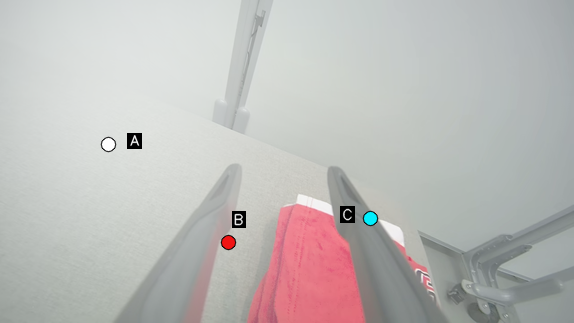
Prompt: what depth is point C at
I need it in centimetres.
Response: 7.8

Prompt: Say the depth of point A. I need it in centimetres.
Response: 27.3

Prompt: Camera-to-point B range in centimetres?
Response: 24.1

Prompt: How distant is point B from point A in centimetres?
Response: 19.9

